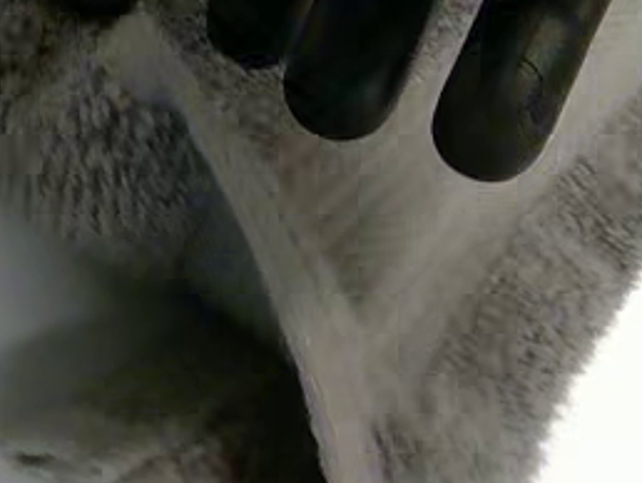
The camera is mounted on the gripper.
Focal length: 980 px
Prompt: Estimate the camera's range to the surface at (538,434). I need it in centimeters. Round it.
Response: 18 centimeters.

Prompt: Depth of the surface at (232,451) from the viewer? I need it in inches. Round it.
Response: 5 inches.

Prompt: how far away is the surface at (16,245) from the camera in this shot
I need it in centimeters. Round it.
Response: 13 centimeters.

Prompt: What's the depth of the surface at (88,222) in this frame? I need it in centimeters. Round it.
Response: 14 centimeters.

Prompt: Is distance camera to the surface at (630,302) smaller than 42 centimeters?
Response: Yes.

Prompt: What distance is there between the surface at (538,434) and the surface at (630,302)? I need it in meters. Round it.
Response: 0.07 meters.

